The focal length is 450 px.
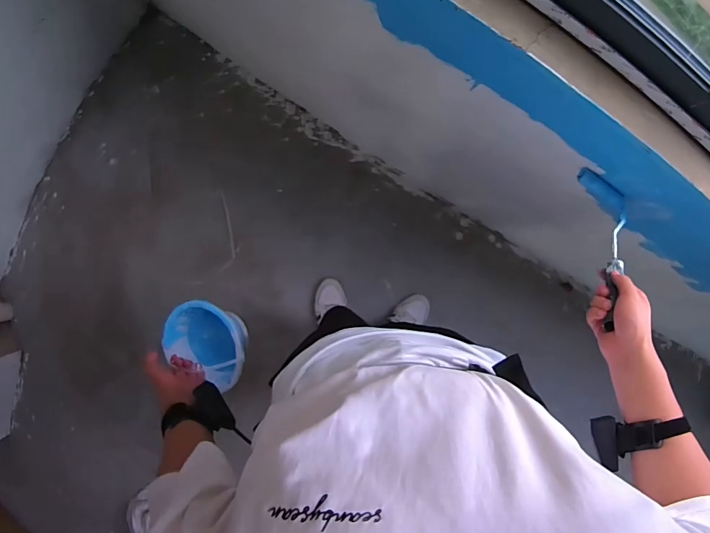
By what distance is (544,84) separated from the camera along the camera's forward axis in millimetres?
497

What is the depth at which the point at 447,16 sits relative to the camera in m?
0.48

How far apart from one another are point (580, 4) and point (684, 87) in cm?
18.1

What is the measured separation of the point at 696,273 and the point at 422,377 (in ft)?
2.39

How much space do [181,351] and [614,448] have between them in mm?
760

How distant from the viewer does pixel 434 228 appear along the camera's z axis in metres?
1.48

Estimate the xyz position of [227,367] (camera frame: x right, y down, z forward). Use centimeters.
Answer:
(-25.3, 19.8, 82.5)

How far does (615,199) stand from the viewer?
64.9 cm

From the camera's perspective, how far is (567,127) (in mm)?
562

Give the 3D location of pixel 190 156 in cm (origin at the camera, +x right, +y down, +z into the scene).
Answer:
(-57.2, -33.5, 140.8)

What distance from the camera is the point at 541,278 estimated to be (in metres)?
1.46

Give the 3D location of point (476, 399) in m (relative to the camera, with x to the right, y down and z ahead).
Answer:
(0.100, 0.120, 0.373)

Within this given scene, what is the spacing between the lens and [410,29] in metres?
0.57

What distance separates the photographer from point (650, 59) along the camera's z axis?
0.41 metres

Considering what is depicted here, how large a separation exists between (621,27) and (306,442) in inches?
21.49

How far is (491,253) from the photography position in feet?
4.85

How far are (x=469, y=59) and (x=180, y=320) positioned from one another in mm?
717
